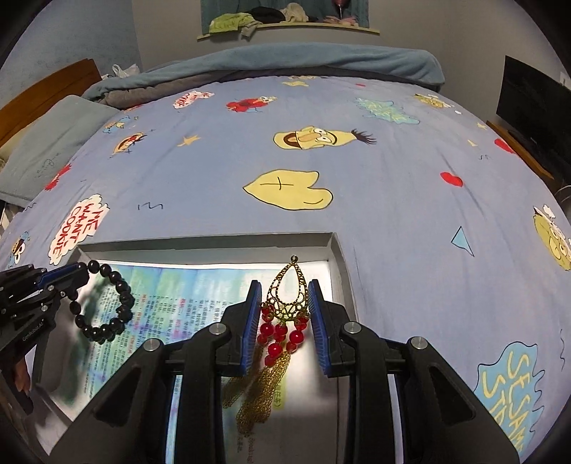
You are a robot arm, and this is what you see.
I need to know if the blue cartoon-print sheet at (375, 200) is closer than 46 cm to the camera.
1. No 2. Yes
2. Yes
How far away does point (428, 271) sit from the point where this was shot?
1. 16 cm 2. 23 cm
1. 16 cm
Tell me if point (218, 238) is nearer to the camera than 7 cm.
1. No 2. Yes
1. No
